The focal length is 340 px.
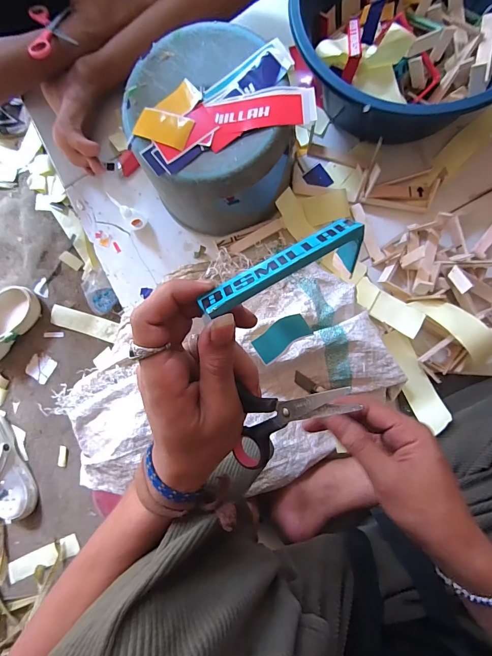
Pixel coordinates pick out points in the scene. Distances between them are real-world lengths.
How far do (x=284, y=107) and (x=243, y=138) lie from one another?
63 mm

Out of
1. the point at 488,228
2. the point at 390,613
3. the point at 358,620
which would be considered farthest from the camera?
the point at 488,228

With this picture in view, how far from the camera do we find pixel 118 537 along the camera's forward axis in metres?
0.246

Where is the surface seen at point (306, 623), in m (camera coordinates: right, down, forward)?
(0.039, 0.191, 0.219)

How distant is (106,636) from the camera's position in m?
0.144

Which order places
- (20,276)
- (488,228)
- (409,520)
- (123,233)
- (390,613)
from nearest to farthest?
(409,520) < (390,613) < (488,228) < (123,233) < (20,276)

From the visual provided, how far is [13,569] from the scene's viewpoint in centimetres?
75.2

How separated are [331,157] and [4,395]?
86.2 cm

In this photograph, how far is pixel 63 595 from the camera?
0.260 metres

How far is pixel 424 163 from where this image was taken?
56.1 cm

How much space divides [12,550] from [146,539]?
30.37 inches

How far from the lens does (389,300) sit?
1.758 ft

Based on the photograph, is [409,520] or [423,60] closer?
[409,520]

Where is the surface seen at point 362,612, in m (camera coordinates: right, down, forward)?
(0.112, 0.274, 0.326)

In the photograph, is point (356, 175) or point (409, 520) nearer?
point (409, 520)

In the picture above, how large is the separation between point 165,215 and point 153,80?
20.4 centimetres

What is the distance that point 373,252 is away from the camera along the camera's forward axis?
55.7 cm

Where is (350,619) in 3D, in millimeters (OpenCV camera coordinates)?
(95, 265, 307)

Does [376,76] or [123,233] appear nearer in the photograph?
[376,76]

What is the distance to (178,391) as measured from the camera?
0.644 feet

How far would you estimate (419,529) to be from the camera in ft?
0.812

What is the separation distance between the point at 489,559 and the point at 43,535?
845 mm

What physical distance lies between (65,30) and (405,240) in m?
0.660
